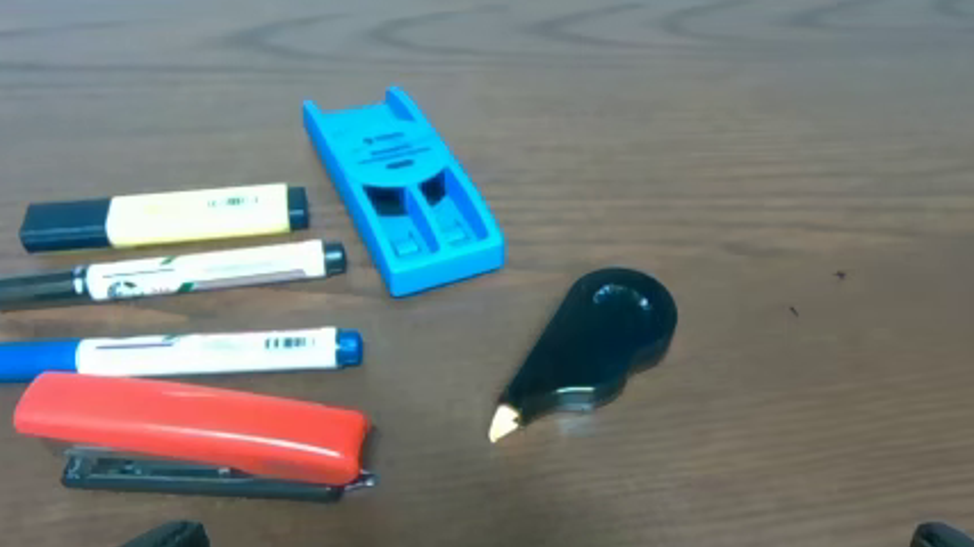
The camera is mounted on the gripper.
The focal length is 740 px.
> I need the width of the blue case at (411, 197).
0.054 m.
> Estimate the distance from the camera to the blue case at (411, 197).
0.332 m.
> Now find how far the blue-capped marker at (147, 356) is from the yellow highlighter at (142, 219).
0.081 m.
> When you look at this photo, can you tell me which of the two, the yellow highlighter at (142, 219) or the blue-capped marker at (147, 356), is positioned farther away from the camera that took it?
The yellow highlighter.
